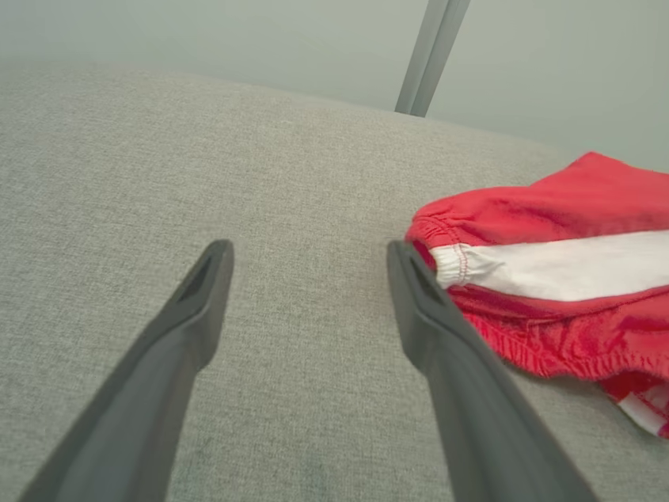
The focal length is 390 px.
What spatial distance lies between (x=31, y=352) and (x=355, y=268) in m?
0.172

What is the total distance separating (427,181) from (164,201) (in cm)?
20.7

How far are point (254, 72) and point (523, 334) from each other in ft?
2.234

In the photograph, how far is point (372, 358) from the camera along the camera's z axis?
0.201 meters

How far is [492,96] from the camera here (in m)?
0.762

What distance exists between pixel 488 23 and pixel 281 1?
1.194ft

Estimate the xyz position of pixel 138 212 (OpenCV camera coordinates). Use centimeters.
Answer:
(-12.2, -2.4, 23.2)

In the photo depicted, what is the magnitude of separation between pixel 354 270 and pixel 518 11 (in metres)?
0.673

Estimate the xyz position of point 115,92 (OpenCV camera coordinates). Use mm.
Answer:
(-210, -153, 346)

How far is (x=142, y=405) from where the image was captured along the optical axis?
0.061m

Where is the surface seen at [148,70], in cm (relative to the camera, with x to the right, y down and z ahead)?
(-20.9, -20.4, 40.8)

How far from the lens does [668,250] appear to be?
0.244m

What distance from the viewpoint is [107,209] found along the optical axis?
0.228 metres

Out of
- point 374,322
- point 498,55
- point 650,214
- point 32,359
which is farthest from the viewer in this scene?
point 498,55

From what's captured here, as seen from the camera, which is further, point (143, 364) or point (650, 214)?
point (650, 214)

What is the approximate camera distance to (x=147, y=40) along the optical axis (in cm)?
67.4

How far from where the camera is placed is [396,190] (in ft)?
1.006

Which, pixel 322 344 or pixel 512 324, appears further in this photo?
pixel 512 324

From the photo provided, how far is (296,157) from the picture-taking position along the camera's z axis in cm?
31.2

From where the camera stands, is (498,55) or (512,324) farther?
(498,55)

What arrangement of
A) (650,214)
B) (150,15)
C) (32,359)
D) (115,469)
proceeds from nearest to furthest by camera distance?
(115,469) → (32,359) → (650,214) → (150,15)

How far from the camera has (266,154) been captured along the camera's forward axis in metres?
0.307

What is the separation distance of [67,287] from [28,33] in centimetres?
78.2
